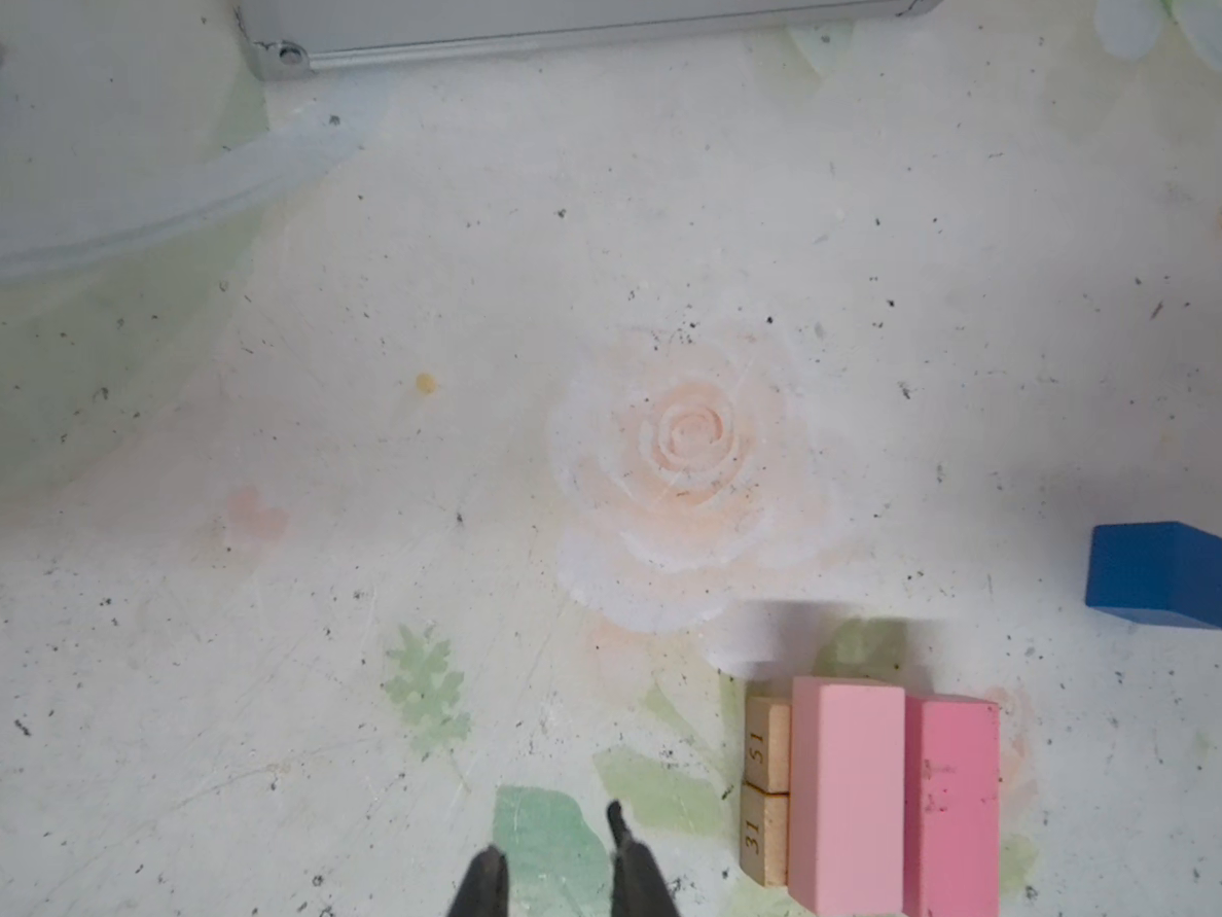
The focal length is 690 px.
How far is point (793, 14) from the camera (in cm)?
24.5
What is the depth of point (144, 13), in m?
0.197
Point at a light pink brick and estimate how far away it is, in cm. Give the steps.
Pixel: (847, 747)
Opposite edges: (791, 796), (904, 798)
Size in pixels = sqrt((904 - 791)^2 + (798 - 796)^2) = 113 px
Real size: about 3.3 cm
Depth = focal length * real size / size in pixels = 690 * 3.3 / 113 = 20.2 cm
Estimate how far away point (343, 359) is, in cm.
20.2
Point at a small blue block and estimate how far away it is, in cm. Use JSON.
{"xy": [1161, 567], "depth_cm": 24.2}
